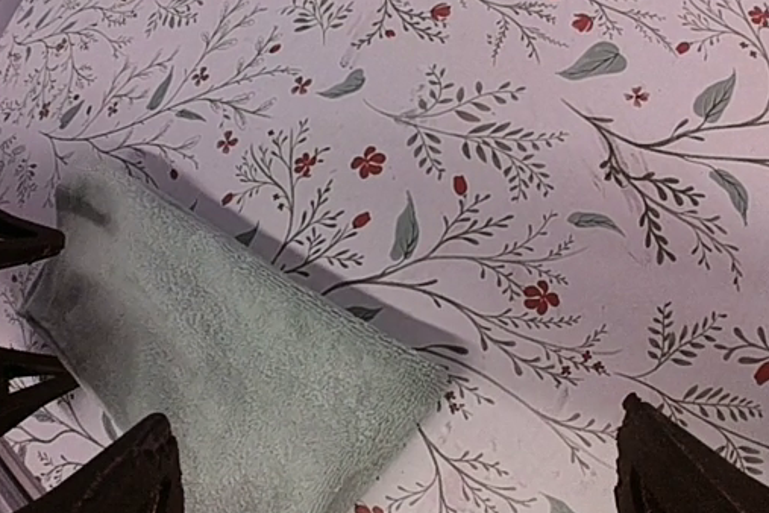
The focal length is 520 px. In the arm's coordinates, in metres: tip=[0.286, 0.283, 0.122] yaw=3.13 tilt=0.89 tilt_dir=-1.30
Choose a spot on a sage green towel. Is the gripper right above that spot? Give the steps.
Sage green towel: at (290, 402)
Going straight down, the gripper lands at: (491, 413)
Gap right in the image ≈ -0.086 m
Gap up in the image ≈ 0.006 m
Image right, in the arm's axes = (cos(yaw), sin(yaw)) = (cos(3.13), sin(3.13)) = (-1.000, 0.012)
Image up, in the arm's axes = (-sin(yaw), cos(yaw)) = (-0.012, -1.000)
Move = gap right × image right + gap up × image up = -0.086 × (-1.000, 0.012) + 0.006 × (-0.012, -1.000) = (0.086, -0.007) m
New position = tip + move = (0.286, 0.283) + (0.086, -0.007) = (0.372, 0.276) m
Distance to move = √(0.086² + (-0.007)²) = 0.086 m
Lined up (within 0.02 m)? 0.086 ≥ 0.02, so no
